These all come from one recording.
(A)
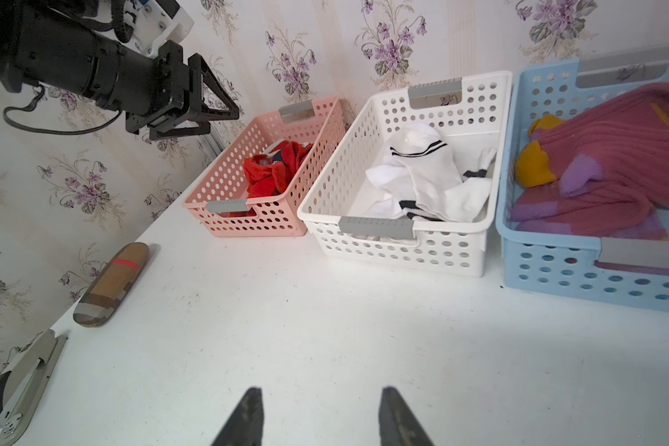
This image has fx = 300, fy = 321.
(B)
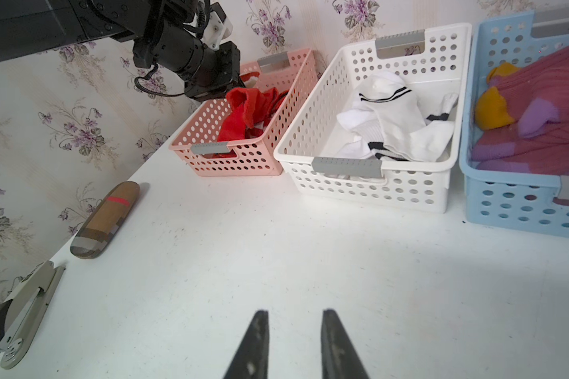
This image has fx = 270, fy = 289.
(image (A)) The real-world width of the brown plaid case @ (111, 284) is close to 0.056 metres.
